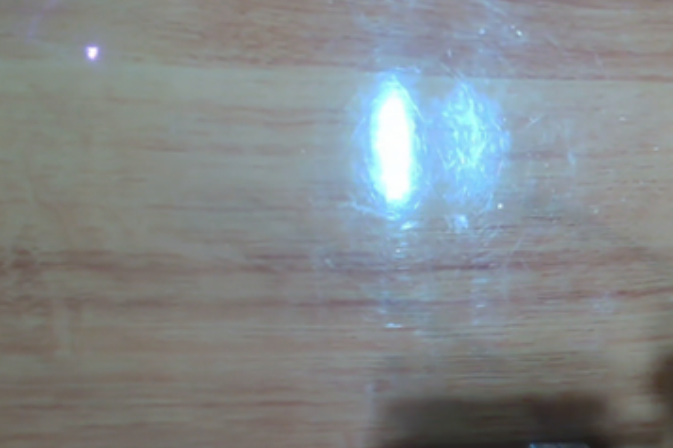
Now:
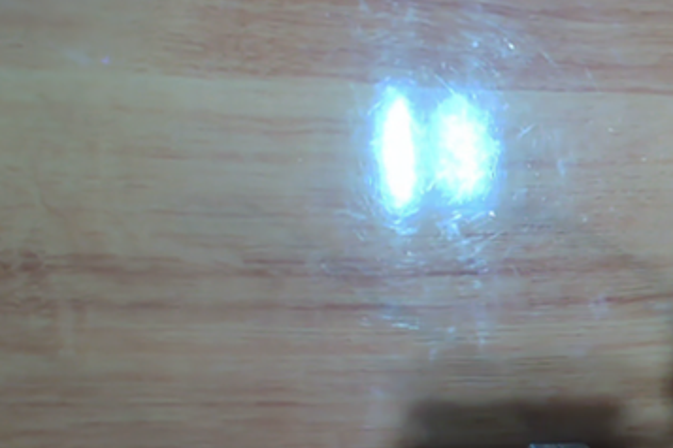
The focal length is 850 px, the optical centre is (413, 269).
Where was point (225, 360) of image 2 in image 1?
[226, 359]
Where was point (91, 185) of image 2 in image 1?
[86, 179]
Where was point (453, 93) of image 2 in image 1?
[459, 82]
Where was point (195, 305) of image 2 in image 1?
[195, 303]
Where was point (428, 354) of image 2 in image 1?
[437, 351]
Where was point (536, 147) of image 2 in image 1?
[546, 137]
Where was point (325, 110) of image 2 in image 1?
[328, 100]
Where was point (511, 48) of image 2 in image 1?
[519, 35]
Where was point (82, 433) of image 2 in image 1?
[78, 436]
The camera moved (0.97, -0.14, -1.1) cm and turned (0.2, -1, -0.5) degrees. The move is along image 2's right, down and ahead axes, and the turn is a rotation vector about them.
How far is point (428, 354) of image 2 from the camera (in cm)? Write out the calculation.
Same point in image 1: (437, 351)
Lens distortion: small
Without the rotation = (437, 351) rotated by (-0.2, 1, 0.5) degrees = (451, 354)
Shift in x = 451 - 428 = 23 px
Pixels from centre = 451 - 413 = 38 px
Depth = (focal length · move right - pixels from centre · move ahead) / shift = (850 · 0.97 - 38 · (-1.1)) / 23 = (824.5 - (-41.8)) / 23 = 866.3 / 23 = 37.7 cm
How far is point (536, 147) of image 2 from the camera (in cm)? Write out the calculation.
Same point in image 1: (546, 137)
Lens distortion: small
Without the rotation = (546, 137) rotated by (-0.2, 1, 0.5) degrees = (562, 141)
Shift in x = 562 - 536 = 26 px
Pixels from centre = 562 - 413 = 149 px
Depth = (focal length · move right - pixels from centre · move ahead) / shift = (850 · 0.97 - 149 · (-1.1)) / 26 = (824.5 - (-163.9)) / 26 = 988.4 / 26 = 38.0 cm
